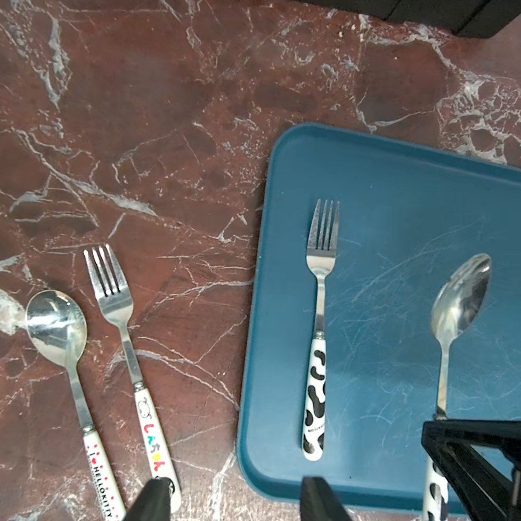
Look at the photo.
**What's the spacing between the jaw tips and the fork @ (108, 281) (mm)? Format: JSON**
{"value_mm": 196}

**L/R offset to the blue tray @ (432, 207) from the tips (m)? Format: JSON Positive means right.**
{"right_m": 0.168}

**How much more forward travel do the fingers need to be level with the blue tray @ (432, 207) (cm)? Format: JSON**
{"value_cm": 23.7}

